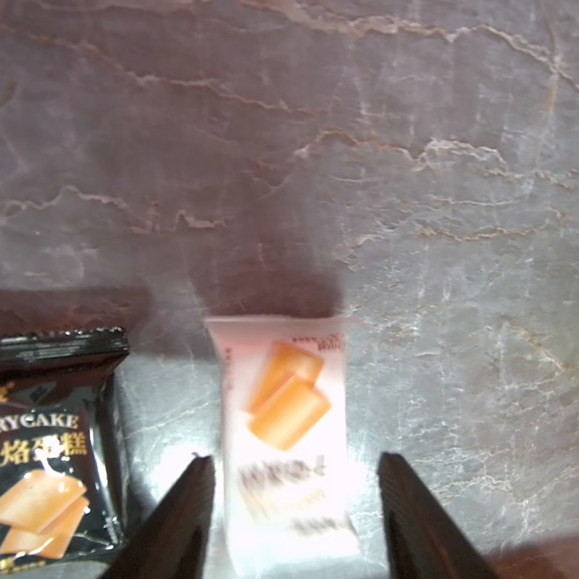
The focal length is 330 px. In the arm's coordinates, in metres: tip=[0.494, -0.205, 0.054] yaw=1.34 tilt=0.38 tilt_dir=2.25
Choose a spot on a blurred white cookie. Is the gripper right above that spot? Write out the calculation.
Blurred white cookie: pixel (288, 441)
Going straight down, the gripper lands at: (283, 428)
Gap right in the image ≈ 0.001 m
Gap up in the image ≈ -0.005 m
Image right, in the arm's axes = (cos(yaw), sin(yaw)) = (cos(1.34), sin(1.34)) = (0.229, 0.973)
Image up, in the arm's axes = (-sin(yaw), cos(yaw)) = (-0.973, 0.229)
Move = gap right * image right + gap up * image up = 0.001 * (0.229, 0.973) + (-0.005) * (-0.973, 0.229) = (0.005, 0.000) m
Goal = tip + move = (0.494, -0.205) + (0.005, 0.000) = (0.499, -0.205) m
Distance to move = sqrt(0.005^2 + 0.000^2) = 0.005 m
Lined up (within 0.02 m)? 0.005 < 0.02, so yes
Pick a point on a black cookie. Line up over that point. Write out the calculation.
Black cookie: pixel (34, 450)
Going straight down, the gripper lands at: (283, 428)
Gap right in the image ≈ -0.077 m
Gap up in the image ≈ 0.004 m
Image right, in the arm's axes = (cos(yaw), sin(yaw)) = (cos(1.34), sin(1.34)) = (0.229, 0.973)
Image up, in the arm's axes = (-sin(yaw), cos(yaw)) = (-0.973, 0.229)
Move = gap right * image right + gap up * image up = -0.077 * (0.229, 0.973) + 0.004 * (-0.973, 0.229) = (-0.022, -0.074) m
Goal = tip + move = (0.494, -0.205) + (-0.022, -0.074) = (0.472, -0.279) m
Distance to move = sqrt((-0.022)^2 + (-0.074)^2) = 0.077 m
Lined up to begin with (within 0.02 m)? 0.077 >= 0.02, so no
